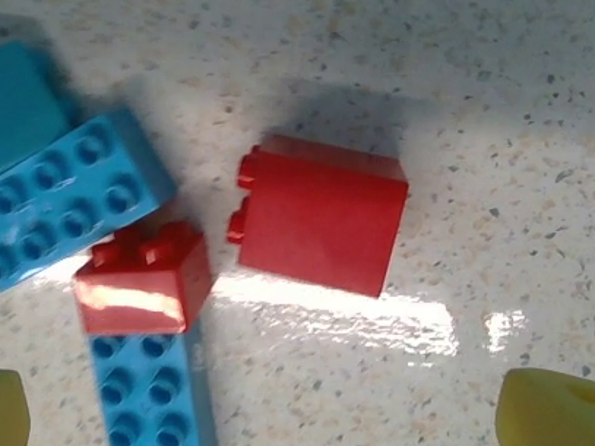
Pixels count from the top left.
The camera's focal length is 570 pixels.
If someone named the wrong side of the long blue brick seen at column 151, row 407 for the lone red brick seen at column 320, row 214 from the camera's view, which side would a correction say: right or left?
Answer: right
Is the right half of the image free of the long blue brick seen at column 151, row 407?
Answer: yes
